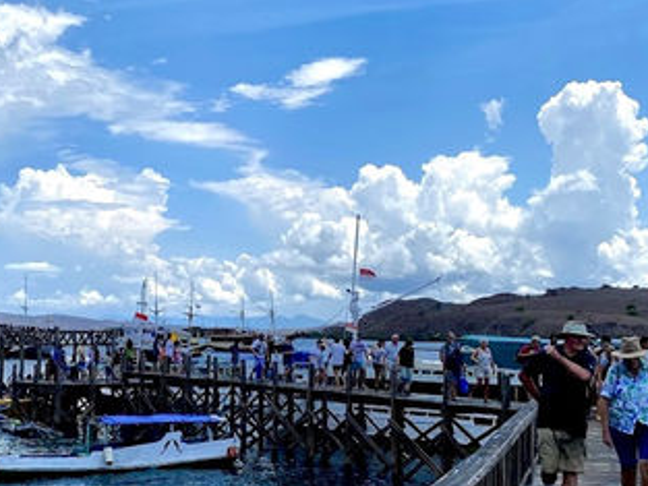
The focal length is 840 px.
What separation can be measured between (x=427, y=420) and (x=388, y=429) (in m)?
7.66

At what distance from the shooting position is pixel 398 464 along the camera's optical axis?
2870 cm

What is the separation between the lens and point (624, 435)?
8889mm

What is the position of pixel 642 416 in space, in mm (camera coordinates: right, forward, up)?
(3219, 8710, -1788)

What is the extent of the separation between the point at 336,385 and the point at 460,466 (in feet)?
93.1

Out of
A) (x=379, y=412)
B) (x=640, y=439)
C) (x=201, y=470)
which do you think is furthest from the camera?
(x=379, y=412)

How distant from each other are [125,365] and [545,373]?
40.5 metres

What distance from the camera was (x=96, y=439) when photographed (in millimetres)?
35536

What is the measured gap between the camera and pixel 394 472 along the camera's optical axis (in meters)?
30.2

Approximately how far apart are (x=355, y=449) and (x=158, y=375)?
15365 millimetres

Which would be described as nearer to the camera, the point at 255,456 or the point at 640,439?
the point at 640,439

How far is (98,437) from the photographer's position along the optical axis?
3552cm

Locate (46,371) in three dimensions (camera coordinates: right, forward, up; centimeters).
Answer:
(-1773, 5209, -824)

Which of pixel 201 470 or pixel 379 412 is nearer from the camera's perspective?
pixel 201 470

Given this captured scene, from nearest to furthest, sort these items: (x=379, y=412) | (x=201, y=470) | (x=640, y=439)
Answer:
(x=640, y=439), (x=201, y=470), (x=379, y=412)

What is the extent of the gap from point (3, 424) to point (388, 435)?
952 inches

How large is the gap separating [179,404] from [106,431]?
964 cm

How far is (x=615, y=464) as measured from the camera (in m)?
14.4

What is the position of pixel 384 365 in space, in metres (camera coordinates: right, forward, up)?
(2.41, 34.12, -5.02)

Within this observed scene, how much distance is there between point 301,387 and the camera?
3576 cm

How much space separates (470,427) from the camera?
1466 inches

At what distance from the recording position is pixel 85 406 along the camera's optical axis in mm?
48427
